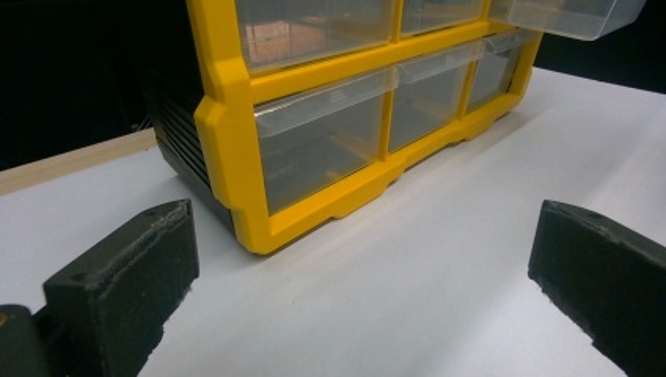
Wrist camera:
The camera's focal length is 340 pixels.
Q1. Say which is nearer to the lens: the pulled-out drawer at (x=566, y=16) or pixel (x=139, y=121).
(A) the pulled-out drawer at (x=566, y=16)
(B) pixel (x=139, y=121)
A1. A

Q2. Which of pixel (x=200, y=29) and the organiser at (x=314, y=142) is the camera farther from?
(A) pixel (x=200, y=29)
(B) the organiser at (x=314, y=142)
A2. B

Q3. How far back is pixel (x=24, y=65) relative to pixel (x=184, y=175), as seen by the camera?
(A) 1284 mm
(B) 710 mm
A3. B

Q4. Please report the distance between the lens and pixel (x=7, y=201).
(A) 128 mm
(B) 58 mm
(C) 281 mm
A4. C

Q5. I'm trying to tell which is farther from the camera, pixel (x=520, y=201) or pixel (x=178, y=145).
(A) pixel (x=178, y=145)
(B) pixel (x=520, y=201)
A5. B

